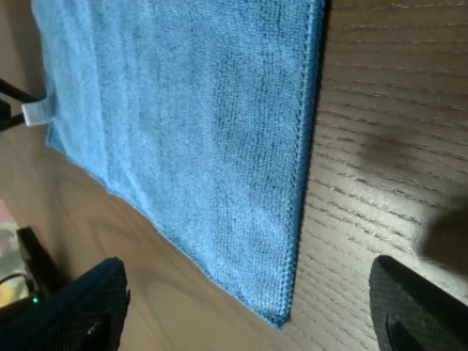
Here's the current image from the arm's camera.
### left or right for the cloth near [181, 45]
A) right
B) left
B)

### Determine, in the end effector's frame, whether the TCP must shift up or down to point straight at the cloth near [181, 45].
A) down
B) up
B)

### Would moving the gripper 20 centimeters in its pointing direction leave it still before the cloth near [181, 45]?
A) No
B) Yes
A)

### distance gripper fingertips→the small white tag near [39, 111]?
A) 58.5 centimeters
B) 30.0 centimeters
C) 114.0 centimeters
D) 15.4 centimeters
B)

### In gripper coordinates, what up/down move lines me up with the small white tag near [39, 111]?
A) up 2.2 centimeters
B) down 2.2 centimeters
B)

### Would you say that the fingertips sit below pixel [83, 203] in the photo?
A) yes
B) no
A)

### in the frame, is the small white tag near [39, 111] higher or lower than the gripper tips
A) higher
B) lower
A)

